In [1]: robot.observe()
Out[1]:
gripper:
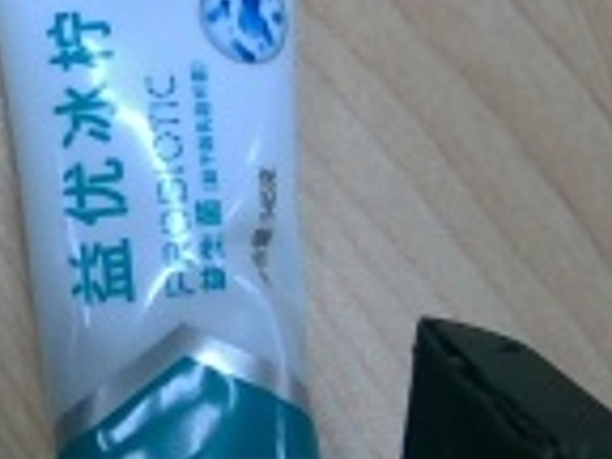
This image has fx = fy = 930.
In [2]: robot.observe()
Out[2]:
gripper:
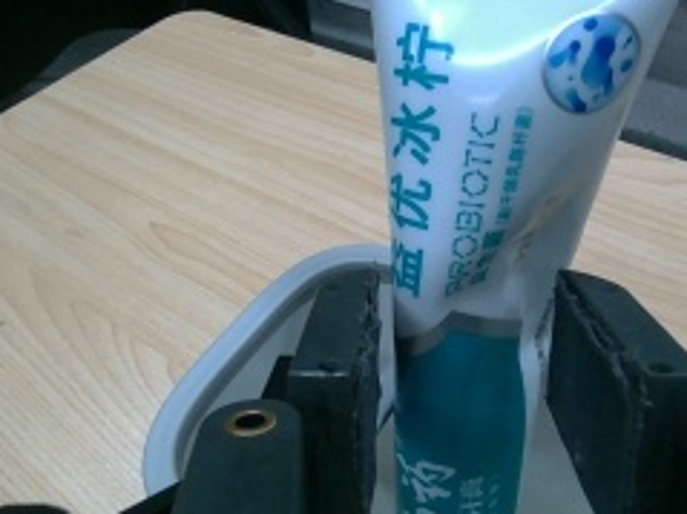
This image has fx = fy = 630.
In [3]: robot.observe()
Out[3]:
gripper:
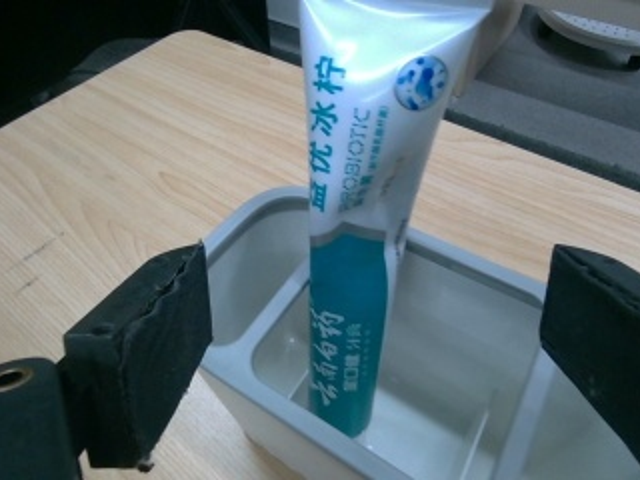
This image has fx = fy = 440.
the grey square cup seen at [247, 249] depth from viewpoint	17.0 centimetres
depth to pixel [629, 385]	7.0 centimetres
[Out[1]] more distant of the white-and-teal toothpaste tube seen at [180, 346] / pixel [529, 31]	pixel [529, 31]
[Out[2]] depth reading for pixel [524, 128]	6.7 centimetres
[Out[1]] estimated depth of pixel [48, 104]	11.7 centimetres
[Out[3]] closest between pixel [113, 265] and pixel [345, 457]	pixel [345, 457]
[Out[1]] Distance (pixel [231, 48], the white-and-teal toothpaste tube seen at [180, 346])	4.0 centimetres
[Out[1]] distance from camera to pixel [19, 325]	12.5 centimetres
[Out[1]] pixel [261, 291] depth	12.1 centimetres
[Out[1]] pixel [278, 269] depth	12.3 centimetres
